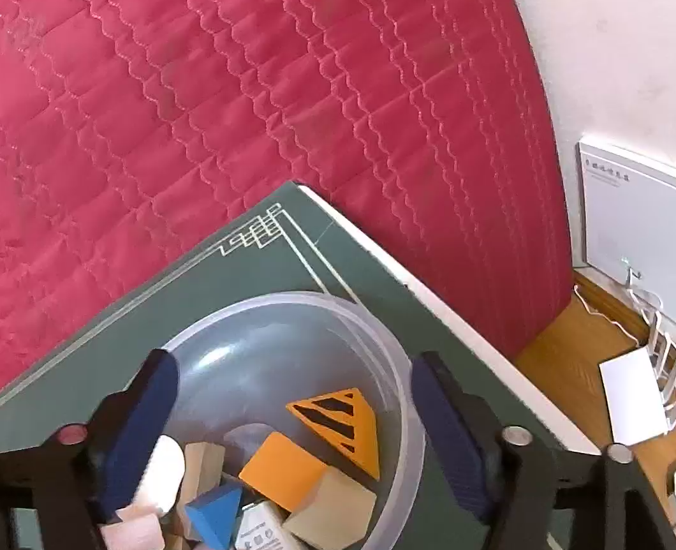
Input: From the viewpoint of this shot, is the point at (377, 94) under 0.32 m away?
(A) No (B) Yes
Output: A
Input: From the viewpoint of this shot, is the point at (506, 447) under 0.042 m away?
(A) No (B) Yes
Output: A
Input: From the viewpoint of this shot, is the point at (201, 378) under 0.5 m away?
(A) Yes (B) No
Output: A
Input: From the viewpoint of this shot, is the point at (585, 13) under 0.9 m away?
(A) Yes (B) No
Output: A
